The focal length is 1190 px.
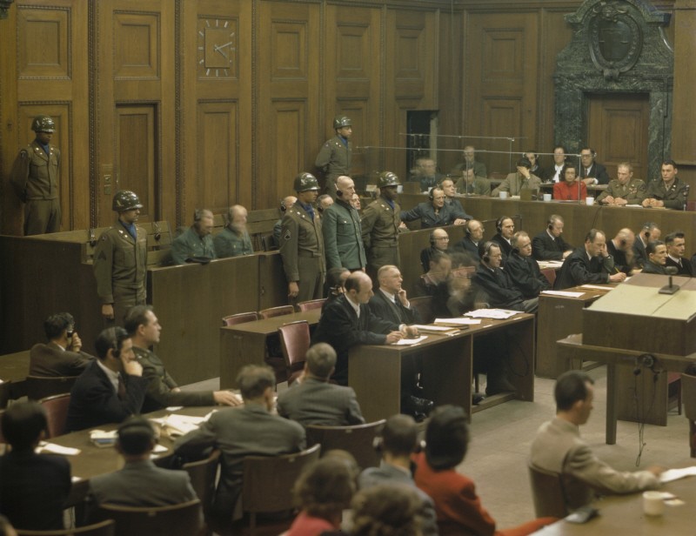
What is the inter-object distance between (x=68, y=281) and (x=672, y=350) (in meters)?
5.14

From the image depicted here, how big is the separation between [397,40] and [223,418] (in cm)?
1119

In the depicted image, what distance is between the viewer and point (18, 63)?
11008mm

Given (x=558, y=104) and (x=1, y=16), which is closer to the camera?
(x=1, y=16)

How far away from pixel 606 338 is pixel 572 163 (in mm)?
7530

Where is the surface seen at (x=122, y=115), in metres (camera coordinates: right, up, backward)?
(-2.33, 1.57, -12.24)

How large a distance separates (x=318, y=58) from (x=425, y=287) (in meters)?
5.73

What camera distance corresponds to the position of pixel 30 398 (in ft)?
23.2

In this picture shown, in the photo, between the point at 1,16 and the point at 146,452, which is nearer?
the point at 146,452

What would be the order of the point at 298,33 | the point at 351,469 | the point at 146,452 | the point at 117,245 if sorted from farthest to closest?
1. the point at 298,33
2. the point at 117,245
3. the point at 146,452
4. the point at 351,469

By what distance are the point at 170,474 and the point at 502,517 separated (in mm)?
2443

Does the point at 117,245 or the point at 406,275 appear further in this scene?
the point at 406,275

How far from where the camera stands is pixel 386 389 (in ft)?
25.8

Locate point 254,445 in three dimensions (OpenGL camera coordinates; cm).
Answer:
(-43, -81, -539)

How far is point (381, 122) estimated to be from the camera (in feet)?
51.5

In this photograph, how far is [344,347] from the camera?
7816 mm

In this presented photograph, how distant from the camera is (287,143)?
14312 mm

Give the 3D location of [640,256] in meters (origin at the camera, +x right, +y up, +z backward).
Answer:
(2.79, 0.11, -11.31)

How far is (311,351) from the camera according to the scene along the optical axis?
6.12 m

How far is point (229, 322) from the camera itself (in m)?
8.61

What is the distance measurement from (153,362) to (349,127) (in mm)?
8286

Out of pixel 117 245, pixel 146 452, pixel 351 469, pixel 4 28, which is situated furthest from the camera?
pixel 4 28

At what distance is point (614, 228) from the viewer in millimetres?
12898
